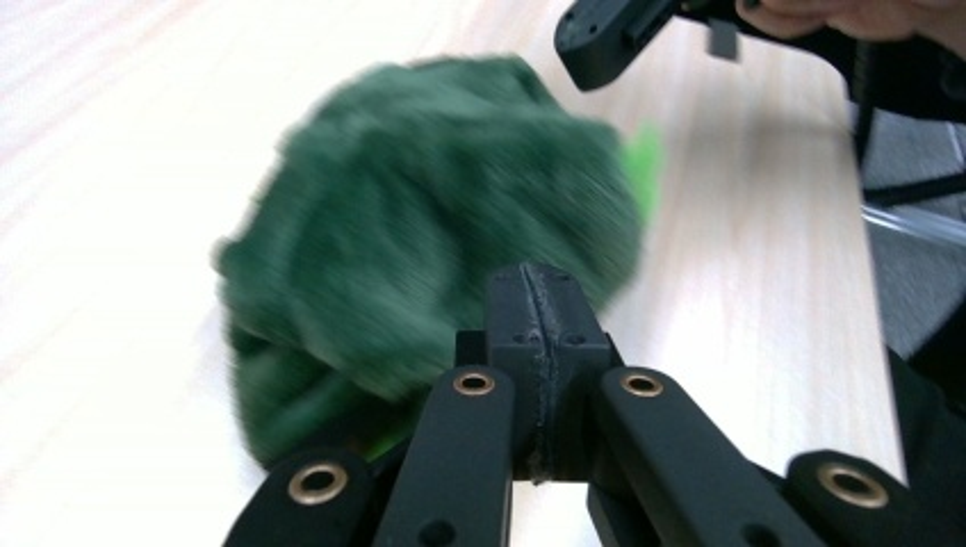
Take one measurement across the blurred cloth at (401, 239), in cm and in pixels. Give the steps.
Physical size ≈ 13.6 cm
Edges: (232, 346), (592, 121)
Apparent size = √((592 − 232)² + (346 − 121)²) = 425 px
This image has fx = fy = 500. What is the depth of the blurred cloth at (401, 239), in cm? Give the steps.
Distance from the camera = focal length × physical size ÷ apparent size = 500 × 13.6 ÷ 425 = 16.0 cm
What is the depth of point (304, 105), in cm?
26.8
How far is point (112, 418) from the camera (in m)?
0.168
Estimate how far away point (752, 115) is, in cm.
30.3
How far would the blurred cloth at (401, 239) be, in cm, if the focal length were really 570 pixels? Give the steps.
Distance from the camera = focal length × physical size ÷ apparent size = 570 × 13.6 ÷ 425 = 18.2 cm
